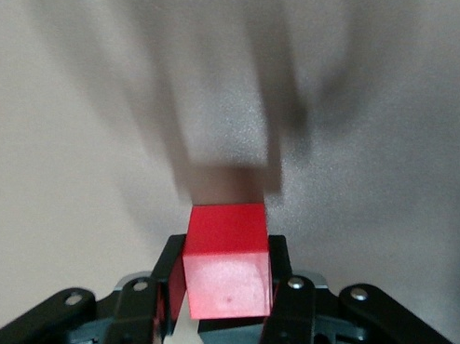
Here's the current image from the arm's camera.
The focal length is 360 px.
* **grip width for the small red cube (cm):** 3.3
